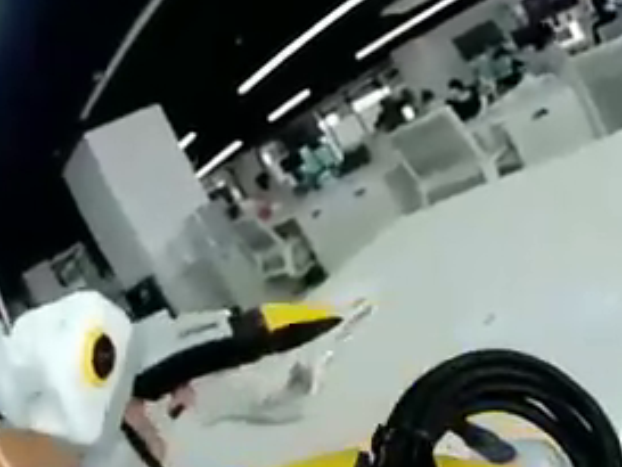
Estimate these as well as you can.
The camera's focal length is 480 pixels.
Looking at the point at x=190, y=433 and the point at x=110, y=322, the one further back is the point at x=190, y=433.
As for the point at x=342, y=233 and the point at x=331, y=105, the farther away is the point at x=331, y=105.
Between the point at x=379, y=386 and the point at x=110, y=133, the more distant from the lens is the point at x=110, y=133.
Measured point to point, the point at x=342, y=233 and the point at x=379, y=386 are 2.64 metres apart.
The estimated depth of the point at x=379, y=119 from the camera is 5.09 metres.
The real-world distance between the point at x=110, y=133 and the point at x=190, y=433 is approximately 4.49 metres.
